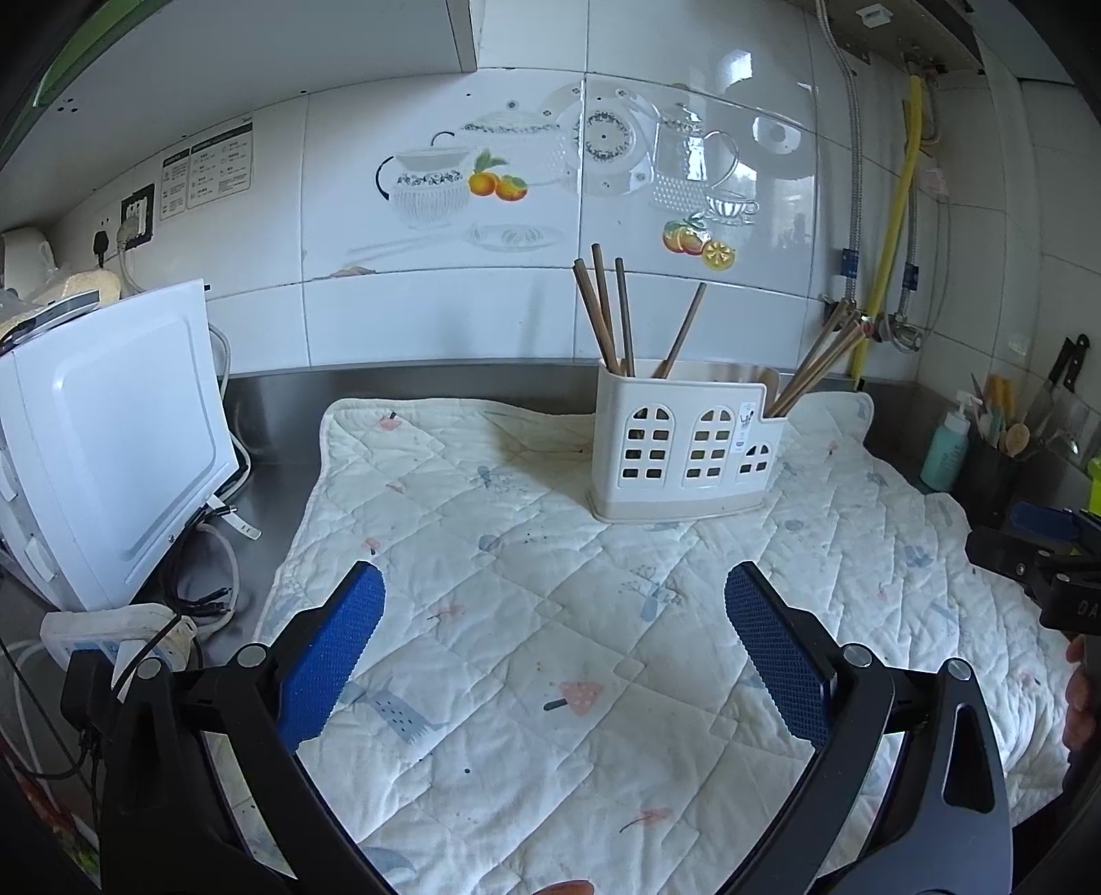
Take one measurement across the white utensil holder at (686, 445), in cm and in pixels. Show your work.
Actual span ≈ 15.5 cm
Edge pixels: (686, 519), (690, 362)
Span in the image = √((690 − 686)² + (519 − 362)²) = 157 px
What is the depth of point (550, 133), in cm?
38.0
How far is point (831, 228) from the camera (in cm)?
45.2
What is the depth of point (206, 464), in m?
0.353
